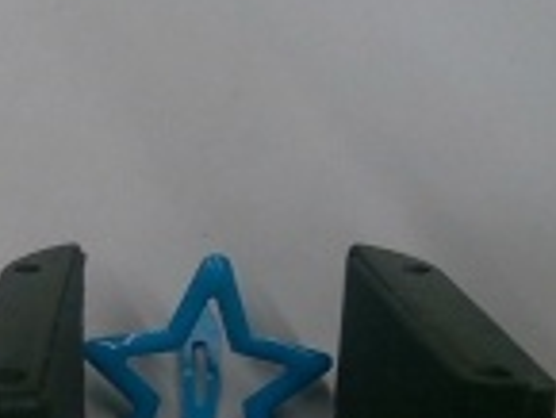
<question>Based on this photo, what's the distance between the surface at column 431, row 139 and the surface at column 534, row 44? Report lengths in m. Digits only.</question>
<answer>0.028</answer>
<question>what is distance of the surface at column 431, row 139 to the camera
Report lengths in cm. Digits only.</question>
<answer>13.6</answer>
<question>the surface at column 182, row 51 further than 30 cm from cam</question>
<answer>No.</answer>
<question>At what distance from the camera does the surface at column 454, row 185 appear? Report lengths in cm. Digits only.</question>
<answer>13.3</answer>
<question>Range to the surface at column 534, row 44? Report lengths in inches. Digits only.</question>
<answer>5.8</answer>
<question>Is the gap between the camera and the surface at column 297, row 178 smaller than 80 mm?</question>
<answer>No.</answer>
